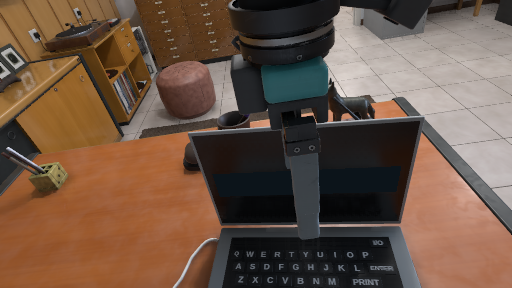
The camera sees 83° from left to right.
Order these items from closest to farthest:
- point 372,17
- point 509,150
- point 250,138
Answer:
point 250,138
point 509,150
point 372,17

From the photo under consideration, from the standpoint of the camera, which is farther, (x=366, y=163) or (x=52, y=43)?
(x=52, y=43)

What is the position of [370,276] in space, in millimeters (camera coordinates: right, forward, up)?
(194, 492, -225)

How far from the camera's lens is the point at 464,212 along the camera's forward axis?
1.884 ft

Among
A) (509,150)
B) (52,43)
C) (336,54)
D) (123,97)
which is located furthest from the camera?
(336,54)

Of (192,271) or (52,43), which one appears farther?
(52,43)

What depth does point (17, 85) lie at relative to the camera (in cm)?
169.3

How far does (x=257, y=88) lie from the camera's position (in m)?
0.201

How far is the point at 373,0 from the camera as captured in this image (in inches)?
7.26

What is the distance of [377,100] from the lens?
7.583ft

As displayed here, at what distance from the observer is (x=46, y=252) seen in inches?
25.89

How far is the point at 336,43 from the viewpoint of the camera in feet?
11.243

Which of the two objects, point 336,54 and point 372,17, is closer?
point 336,54

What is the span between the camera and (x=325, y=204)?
1.785 ft

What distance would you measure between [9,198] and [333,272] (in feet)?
2.984

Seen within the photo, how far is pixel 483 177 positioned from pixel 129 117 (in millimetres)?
2602

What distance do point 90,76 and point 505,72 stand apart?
10.624ft

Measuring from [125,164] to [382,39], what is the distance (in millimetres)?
3276

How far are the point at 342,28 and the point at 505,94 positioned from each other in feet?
7.130

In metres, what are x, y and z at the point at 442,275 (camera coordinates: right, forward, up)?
(0.313, 0.487, -0.221)

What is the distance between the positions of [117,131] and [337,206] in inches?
89.80

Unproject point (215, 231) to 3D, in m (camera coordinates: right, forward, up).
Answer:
(-0.088, 0.631, -0.190)

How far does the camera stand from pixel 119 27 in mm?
2616
